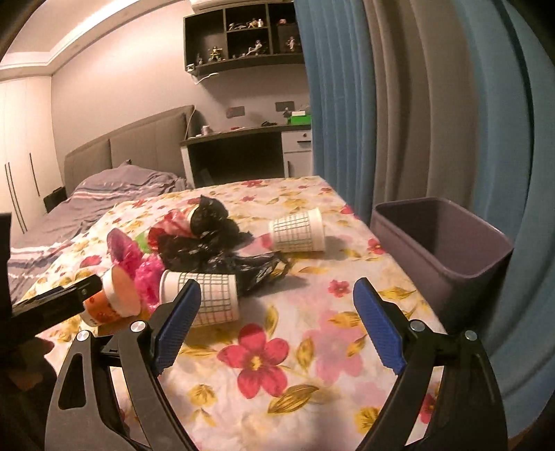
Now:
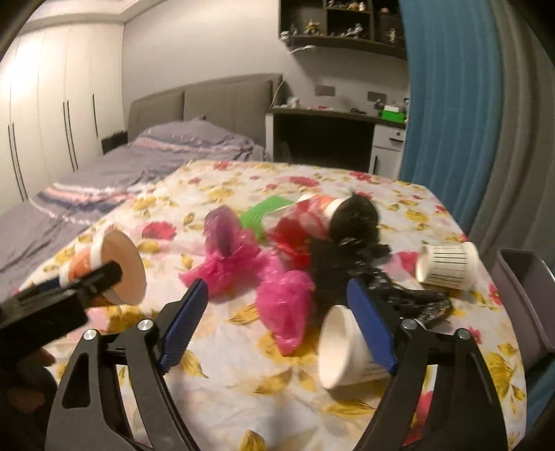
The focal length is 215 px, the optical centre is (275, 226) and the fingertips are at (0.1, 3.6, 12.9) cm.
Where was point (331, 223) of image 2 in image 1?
[191, 224]
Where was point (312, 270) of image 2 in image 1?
[173, 258]
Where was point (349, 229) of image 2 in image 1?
[203, 225]
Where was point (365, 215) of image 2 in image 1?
[212, 212]
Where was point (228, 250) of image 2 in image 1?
[121, 257]
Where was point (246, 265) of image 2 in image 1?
[135, 265]
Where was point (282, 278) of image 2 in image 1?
[145, 263]
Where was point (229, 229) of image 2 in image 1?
[120, 243]
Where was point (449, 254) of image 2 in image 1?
[289, 222]
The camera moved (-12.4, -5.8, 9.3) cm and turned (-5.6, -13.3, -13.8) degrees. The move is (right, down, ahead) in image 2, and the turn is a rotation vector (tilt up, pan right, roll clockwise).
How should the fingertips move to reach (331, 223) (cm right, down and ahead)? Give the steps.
In image 1: (191, 224)
Lens distortion: too large to triangulate
Depth: about 27.2 cm
Right of the camera = (x - centre x) * depth / focal length = (331 - 275) * 27.2 / 215 = 7.1 cm
Down from the camera = (y - centre y) * depth / focal length = (223 - 226) * 27.2 / 215 = -0.4 cm
From the fingertips = (right, down, depth) - fingertips = (7.1, -0.4, 27.2) - (0.1, 3.6, 12.9) = (7.0, -4.0, 14.3) cm
Would closing now pinch that exact spot? no
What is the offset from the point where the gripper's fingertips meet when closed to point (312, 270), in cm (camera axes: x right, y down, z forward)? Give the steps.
In image 1: (173, 258)
Lens distortion: too large to triangulate
Depth: about 19.7 cm
Right of the camera = (x - centre x) * depth / focal length = (312 - 275) * 19.7 / 215 = 3.4 cm
Down from the camera = (y - centre y) * depth / focal length = (270 - 226) * 19.7 / 215 = 4.0 cm
From the fingertips = (right, down, depth) - fingertips = (3.4, 4.0, 19.7) - (0.1, 3.6, 12.9) = (3.3, 0.4, 6.8) cm
Would closing now pinch that exact spot? no
